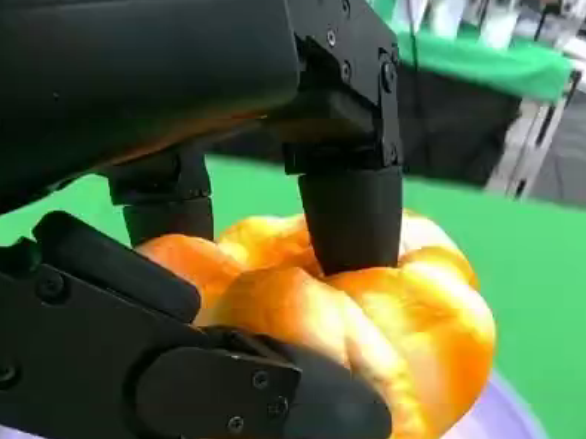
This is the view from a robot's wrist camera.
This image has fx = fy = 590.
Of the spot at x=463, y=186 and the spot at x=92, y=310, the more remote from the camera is the spot at x=463, y=186.
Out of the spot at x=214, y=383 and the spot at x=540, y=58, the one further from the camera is the spot at x=540, y=58.
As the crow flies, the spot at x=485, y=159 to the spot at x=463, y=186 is 5.8 centimetres.
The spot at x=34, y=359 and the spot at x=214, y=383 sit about 2.6 centimetres from each other.
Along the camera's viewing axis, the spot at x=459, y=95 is 93.5 centimetres out.
